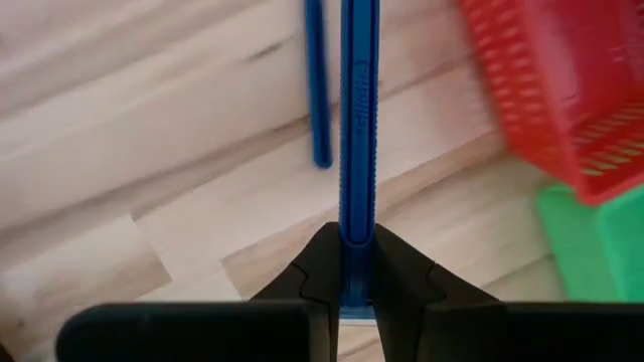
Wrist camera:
Q: how far away is the point at (620, 205) from the camera in this shot
A) 138 millimeters
B) 277 millimeters
A: A
Q: At what distance from the camera does the slim dark-blue stick near (358, 120) appear?
A) 82 millimeters
B) 135 millimeters
A: A
Q: How far are the slim dark-blue stick near (358, 120) and the point at (329, 230) from each other?
A) 69 millimeters
B) 96 millimeters
C) 49 millimeters
D) 35 millimeters
A: D
Q: What's the camera's distance to the point at (134, 193)?
A) 170 millimeters
B) 303 millimeters
C) 53 millimeters
D) 95 millimeters
A: A
